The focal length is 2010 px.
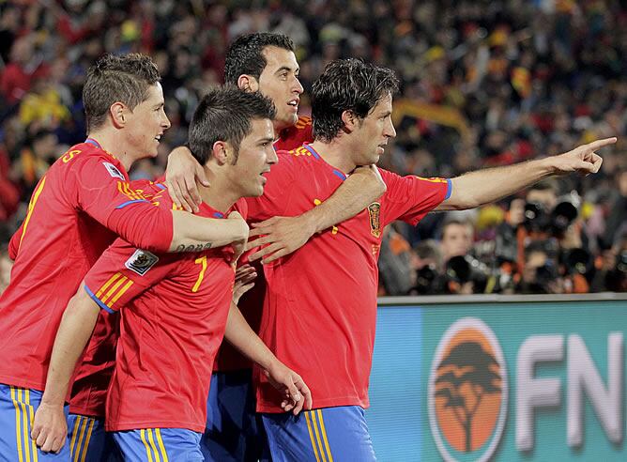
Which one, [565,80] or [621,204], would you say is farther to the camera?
[565,80]

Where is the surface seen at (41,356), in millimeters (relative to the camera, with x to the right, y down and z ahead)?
(-859, 396, 6359)

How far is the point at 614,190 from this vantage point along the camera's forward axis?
2314 centimetres

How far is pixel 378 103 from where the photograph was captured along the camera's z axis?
7.16m

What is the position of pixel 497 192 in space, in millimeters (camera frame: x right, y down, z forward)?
(709, -150, 7730)

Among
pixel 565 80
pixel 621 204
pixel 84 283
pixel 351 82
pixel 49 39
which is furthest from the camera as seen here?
pixel 565 80

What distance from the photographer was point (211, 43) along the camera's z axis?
25484 millimetres

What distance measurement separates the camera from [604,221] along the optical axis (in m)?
22.6

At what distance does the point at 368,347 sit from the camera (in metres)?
7.14

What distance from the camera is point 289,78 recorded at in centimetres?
827

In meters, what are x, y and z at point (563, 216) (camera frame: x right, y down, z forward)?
(1.55, -0.09, 12.43)

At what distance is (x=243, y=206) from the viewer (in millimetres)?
7008

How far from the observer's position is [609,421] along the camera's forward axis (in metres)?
10.7

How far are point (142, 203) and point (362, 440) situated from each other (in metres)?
1.34

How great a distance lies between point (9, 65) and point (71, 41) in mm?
2184

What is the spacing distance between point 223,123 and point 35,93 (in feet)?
50.1

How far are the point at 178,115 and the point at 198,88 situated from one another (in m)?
0.74

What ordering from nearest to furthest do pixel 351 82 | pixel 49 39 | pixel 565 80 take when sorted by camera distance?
pixel 351 82
pixel 49 39
pixel 565 80

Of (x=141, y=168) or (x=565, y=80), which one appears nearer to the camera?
(x=141, y=168)

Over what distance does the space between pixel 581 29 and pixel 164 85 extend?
13.2 m

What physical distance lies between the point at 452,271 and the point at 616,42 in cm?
2341

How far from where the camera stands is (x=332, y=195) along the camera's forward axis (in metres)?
7.07

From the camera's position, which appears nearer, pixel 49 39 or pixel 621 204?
pixel 621 204
